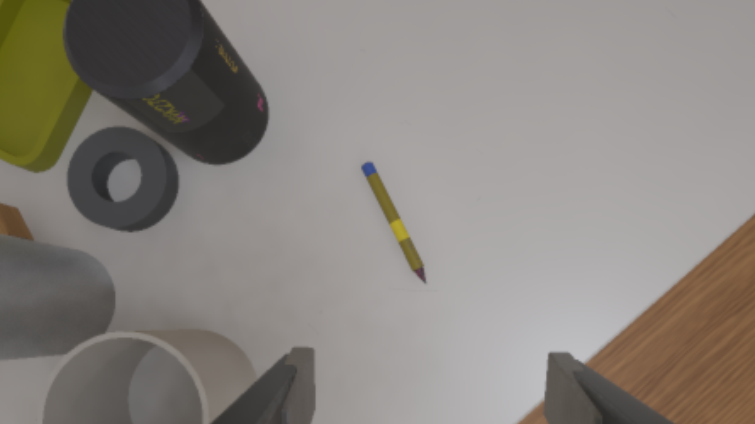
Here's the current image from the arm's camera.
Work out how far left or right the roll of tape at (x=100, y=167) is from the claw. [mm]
198 mm to the left.
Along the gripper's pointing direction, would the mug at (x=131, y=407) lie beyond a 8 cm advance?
Yes
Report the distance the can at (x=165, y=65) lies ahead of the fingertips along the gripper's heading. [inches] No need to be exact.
5 in.
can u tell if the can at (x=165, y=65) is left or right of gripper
My answer: left.
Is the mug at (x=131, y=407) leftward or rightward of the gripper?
Left, I think.
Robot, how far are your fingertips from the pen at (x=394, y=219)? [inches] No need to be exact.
Around 9 in to the pen at (x=394, y=219).
